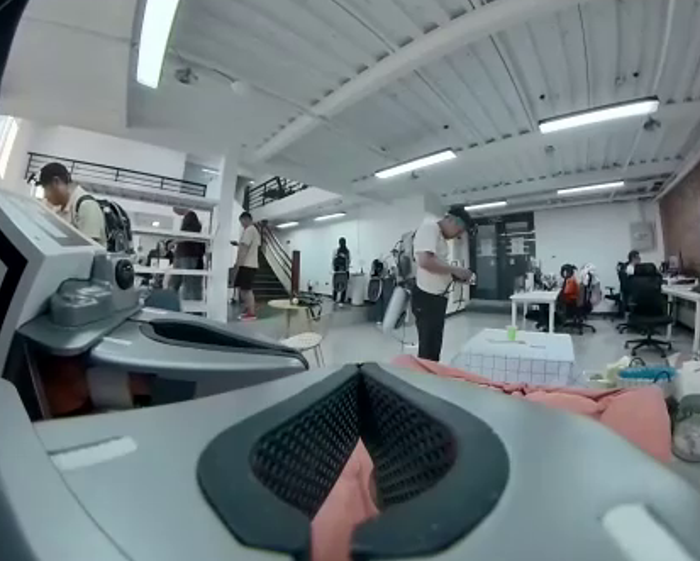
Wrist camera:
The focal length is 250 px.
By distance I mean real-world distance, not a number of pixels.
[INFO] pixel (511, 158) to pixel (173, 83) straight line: 4.70 m
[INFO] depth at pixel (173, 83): 1.87 m
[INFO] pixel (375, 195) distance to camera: 4.98 m
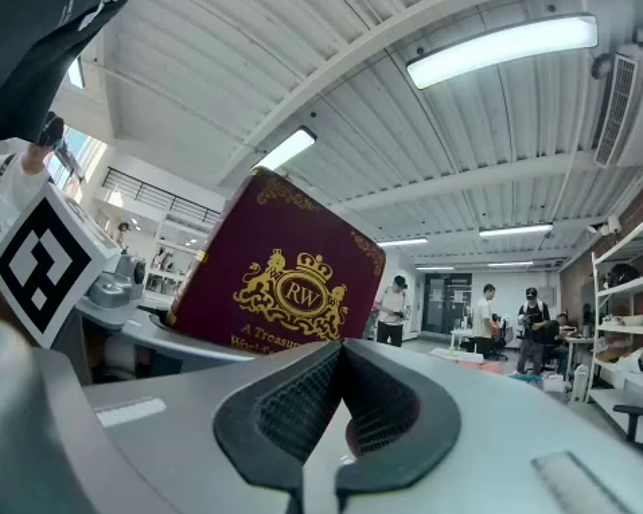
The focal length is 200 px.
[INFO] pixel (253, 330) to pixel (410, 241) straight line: 4.10 m
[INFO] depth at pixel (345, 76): 1.34 m
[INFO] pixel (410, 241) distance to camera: 3.80 m
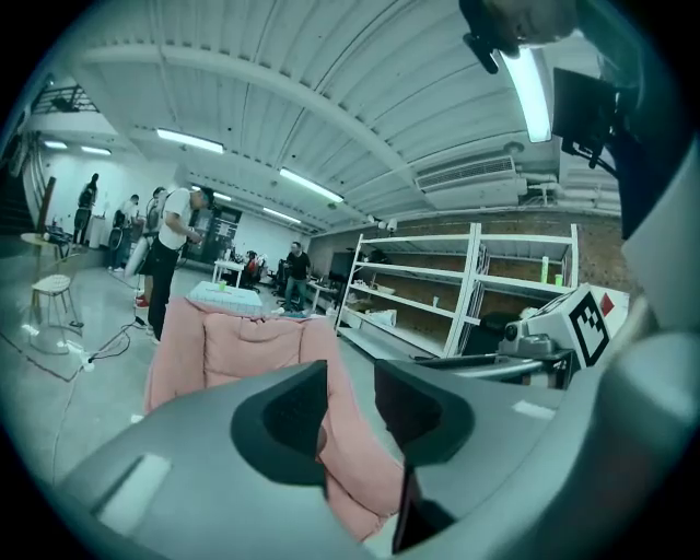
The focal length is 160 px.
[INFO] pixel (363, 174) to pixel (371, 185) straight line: 0.32 m
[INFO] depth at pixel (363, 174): 2.58 m
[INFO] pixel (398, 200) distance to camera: 3.11 m
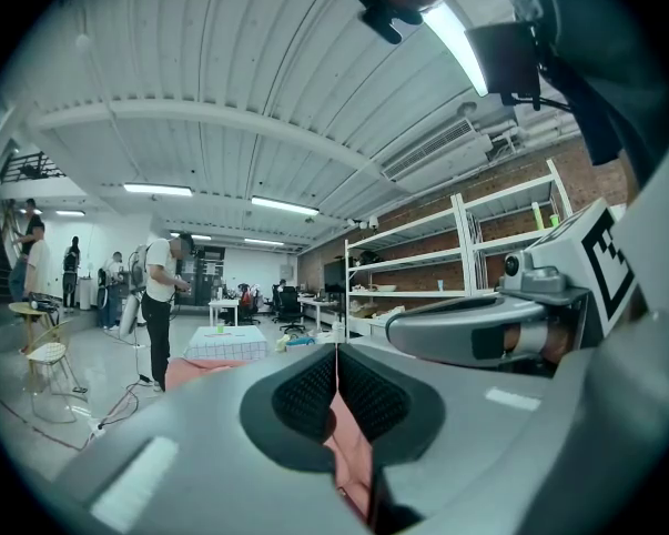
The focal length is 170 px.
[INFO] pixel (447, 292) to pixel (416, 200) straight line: 1.76 m
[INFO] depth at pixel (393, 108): 1.30 m
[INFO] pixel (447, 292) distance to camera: 1.49 m
